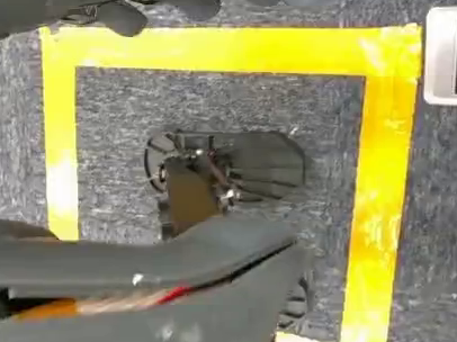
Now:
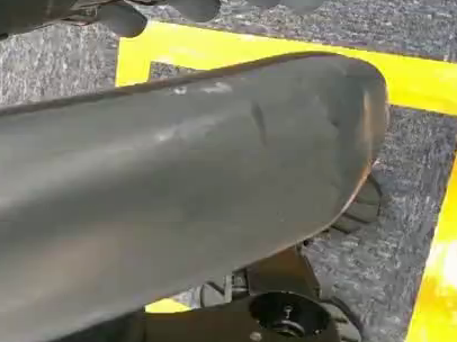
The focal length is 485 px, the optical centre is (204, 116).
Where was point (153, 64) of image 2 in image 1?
[78, 69]
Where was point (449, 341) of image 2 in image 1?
[383, 281]
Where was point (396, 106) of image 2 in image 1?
[305, 75]
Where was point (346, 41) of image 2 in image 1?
[251, 21]
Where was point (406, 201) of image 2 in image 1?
[327, 161]
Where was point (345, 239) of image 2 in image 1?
[278, 205]
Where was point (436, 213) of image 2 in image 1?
[354, 166]
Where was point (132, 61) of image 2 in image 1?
[56, 70]
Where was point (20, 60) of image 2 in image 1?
out of view
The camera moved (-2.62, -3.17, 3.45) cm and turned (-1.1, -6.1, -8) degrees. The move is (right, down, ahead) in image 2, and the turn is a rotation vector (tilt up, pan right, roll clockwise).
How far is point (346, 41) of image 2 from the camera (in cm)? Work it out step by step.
Match in image 1: (251, 21)
Lens distortion: small
Without the rotation = (251, 21) rotated by (1.1, 6.1, 8) degrees = (318, 21)
Shift in x = 318 - 346 = -28 px
Pixels from centre = 318 - 204 = 114 px
Depth = (focal length * move right - pixels from centre * move ahead) / shift = (485 * (-2.62) - 114 * 3.45) / (-28) = (-1270.7 - 393.3) / (-28) = -1664 / (-28) = 59.4 cm
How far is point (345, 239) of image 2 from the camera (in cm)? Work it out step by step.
Match in image 1: (278, 205)
Lens distortion: small
Without the rotation = (278, 205) rotated by (1.1, 6.1, 8) degrees = (319, 210)
Shift in y = 210 - 239 = -29 px
Pixels from centre = 210 - 116 = 94 px
Depth = (focal length * move down - pixels from centre * move ahead) / shift = (485 * (-3.17) - 94 * 3.45) / (-29) = (-1537.45 - 324.3) / (-29) = -1861.75 / (-29) = 64.2 cm
